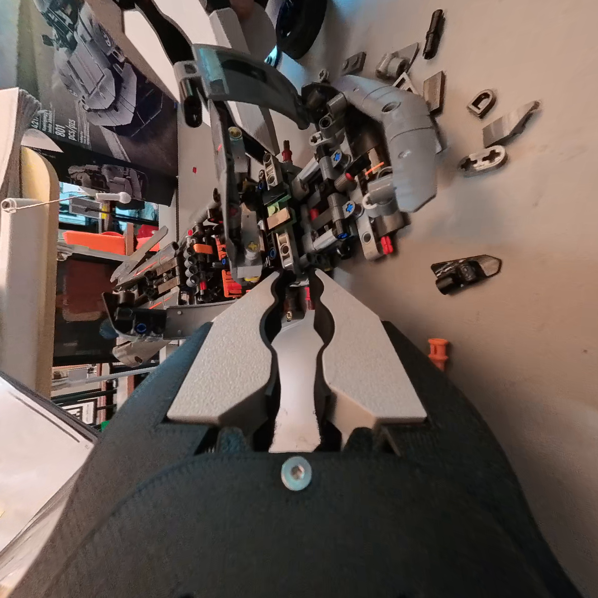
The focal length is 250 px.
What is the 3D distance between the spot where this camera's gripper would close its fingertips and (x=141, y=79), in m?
0.549

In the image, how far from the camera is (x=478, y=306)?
3.97 inches

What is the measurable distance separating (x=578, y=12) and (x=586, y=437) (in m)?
0.136

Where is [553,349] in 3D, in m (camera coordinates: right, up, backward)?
(0.086, -0.017, -0.084)

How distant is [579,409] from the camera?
0.080 meters

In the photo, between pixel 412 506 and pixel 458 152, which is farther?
pixel 458 152

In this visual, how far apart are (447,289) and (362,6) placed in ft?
0.573

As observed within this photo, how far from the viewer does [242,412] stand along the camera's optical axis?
66mm

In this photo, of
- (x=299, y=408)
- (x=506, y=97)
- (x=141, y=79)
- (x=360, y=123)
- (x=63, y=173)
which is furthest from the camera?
(x=141, y=79)

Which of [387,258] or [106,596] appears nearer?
[106,596]

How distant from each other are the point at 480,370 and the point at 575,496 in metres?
0.043

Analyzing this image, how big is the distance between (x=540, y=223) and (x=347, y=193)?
0.083 m

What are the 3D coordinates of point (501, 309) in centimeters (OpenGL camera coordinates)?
(7.7, -0.4, -9.5)

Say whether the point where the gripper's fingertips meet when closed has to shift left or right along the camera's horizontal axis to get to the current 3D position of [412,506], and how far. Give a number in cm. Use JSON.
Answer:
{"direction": "right", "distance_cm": 2.0}

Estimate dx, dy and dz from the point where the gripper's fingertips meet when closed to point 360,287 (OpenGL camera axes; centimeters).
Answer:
(3.5, -0.9, 0.6)

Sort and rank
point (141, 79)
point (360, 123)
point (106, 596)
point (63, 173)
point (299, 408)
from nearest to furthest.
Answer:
point (106, 596)
point (360, 123)
point (299, 408)
point (63, 173)
point (141, 79)

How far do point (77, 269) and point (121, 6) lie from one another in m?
1.236

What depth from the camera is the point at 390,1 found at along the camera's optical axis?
0.437ft

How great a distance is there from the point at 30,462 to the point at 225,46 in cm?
29.6

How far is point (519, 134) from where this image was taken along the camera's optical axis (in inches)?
3.61

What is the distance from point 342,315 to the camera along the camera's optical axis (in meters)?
0.098

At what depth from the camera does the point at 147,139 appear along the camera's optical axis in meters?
0.438

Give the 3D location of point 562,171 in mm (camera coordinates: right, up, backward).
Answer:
(88, 43, -83)

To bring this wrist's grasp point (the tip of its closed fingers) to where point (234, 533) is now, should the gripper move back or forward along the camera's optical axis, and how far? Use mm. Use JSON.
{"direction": "back", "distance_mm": 110}

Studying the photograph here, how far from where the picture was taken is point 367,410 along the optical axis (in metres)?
0.064

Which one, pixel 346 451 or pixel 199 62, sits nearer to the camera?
pixel 346 451

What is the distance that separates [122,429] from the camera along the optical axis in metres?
0.060
